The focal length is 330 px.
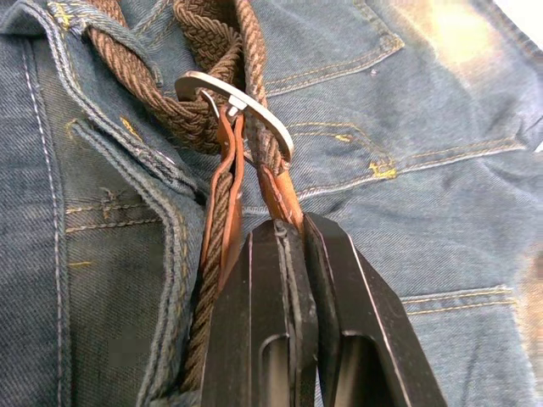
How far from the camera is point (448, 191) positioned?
0.545 feet

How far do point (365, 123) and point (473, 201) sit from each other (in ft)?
0.222

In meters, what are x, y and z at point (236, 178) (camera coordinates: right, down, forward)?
(-0.010, -0.006, 0.092)

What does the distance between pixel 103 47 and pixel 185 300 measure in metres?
0.091

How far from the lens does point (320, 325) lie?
0.211 feet

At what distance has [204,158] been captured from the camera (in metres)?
0.129

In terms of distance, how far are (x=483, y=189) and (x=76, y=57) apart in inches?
7.45

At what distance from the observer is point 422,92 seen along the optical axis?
190mm

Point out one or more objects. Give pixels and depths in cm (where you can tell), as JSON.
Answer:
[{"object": "buckle", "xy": [247, 105], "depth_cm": 9.2}, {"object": "braided belt", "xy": [216, 94]}]

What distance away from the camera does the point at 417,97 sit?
189mm

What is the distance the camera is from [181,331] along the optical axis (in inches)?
2.94

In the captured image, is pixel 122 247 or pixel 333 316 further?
pixel 122 247

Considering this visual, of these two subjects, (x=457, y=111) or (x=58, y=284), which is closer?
(x=58, y=284)

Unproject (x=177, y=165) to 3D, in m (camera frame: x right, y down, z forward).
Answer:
(-0.029, -0.011, 0.104)

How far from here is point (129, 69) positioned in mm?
114

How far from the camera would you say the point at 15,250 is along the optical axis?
0.336 ft

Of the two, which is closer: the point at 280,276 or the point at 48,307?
the point at 280,276

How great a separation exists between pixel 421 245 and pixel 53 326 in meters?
0.141
